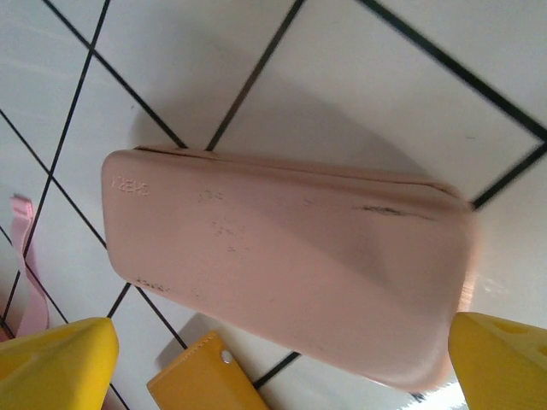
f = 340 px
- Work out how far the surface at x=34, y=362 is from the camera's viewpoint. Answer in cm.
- roughly 6.7 cm
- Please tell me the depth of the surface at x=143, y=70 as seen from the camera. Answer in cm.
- roughly 17.8 cm
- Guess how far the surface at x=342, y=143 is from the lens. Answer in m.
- roughly 0.134 m
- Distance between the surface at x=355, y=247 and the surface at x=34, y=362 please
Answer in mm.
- roughly 87 mm
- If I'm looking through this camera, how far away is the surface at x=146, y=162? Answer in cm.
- roughly 14.7 cm
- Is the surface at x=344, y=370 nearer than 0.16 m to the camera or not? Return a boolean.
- true
